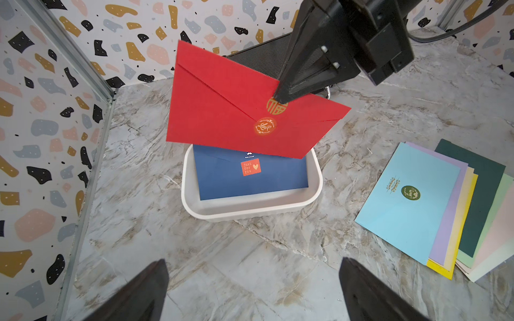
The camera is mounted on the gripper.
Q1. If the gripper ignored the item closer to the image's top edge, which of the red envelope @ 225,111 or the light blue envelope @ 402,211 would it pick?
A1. The light blue envelope.

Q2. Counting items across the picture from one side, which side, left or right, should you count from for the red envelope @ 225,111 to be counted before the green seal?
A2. Left.

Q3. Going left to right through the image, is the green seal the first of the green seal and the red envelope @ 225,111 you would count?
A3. No.

